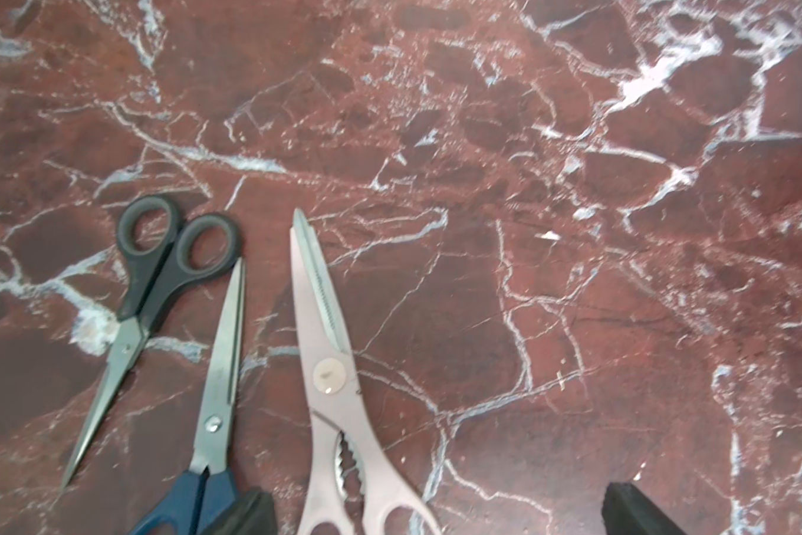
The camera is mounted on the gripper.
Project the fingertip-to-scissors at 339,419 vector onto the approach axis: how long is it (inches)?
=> 3.3 in
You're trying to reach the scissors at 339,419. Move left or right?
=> Left
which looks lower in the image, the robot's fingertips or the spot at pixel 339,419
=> The robot's fingertips
